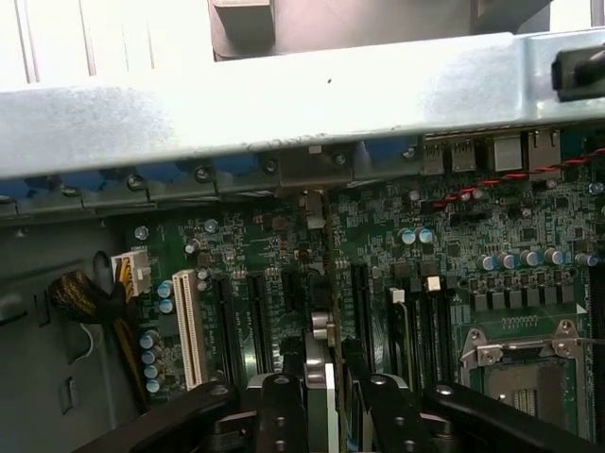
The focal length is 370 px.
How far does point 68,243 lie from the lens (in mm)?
177

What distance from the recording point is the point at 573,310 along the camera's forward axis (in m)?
0.224

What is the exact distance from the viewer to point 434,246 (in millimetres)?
221

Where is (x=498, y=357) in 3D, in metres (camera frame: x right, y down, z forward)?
(0.120, 0.077, 0.224)

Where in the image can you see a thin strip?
(332, 406)

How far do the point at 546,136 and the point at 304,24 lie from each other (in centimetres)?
15.1

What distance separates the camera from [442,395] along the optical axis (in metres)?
0.096

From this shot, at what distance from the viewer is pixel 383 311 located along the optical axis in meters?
0.223

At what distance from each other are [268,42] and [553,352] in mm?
256

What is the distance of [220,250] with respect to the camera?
221 mm

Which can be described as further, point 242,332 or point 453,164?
point 242,332

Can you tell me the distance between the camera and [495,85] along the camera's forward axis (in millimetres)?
68

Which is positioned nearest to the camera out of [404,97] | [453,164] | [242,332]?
[404,97]

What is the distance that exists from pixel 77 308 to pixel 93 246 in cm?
5.3

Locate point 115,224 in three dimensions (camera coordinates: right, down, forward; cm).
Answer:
(-10.9, -0.4, 21.7)

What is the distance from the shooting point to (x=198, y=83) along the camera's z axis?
0.067 meters

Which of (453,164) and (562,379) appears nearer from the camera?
(453,164)

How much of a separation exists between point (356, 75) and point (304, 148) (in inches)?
1.63
